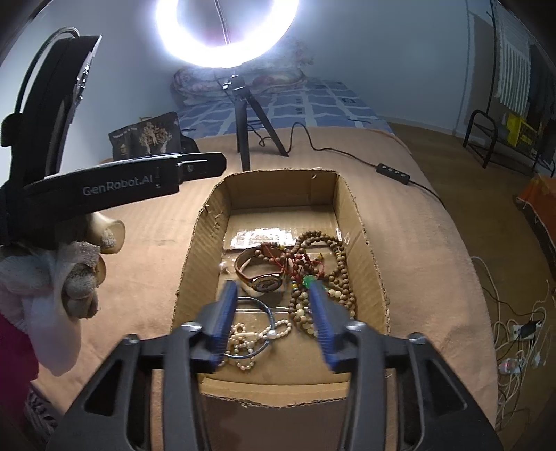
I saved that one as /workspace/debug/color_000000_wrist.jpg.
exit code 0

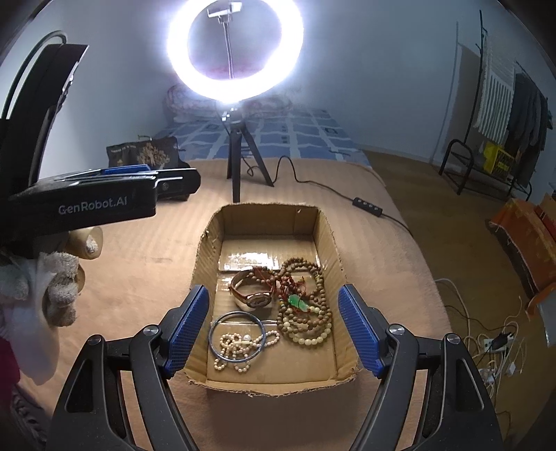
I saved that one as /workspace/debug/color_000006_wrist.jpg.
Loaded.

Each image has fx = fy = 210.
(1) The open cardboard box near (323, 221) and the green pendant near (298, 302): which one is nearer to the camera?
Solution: the green pendant
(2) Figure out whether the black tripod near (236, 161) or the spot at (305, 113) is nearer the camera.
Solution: the black tripod near (236, 161)
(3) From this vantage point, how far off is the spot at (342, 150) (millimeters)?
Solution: roughly 727 mm
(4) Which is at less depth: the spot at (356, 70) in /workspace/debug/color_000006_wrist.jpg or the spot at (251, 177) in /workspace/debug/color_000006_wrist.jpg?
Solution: the spot at (251, 177) in /workspace/debug/color_000006_wrist.jpg
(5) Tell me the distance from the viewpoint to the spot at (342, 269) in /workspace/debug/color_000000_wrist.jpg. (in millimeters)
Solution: roughly 225 mm
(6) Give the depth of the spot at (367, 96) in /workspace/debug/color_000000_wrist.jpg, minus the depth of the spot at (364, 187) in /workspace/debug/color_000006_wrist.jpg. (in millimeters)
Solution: 758 mm
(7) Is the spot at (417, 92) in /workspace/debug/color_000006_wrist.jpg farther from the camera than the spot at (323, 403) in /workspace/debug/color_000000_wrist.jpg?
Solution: yes
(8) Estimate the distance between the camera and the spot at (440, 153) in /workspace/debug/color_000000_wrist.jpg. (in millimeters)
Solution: roughly 1061 mm
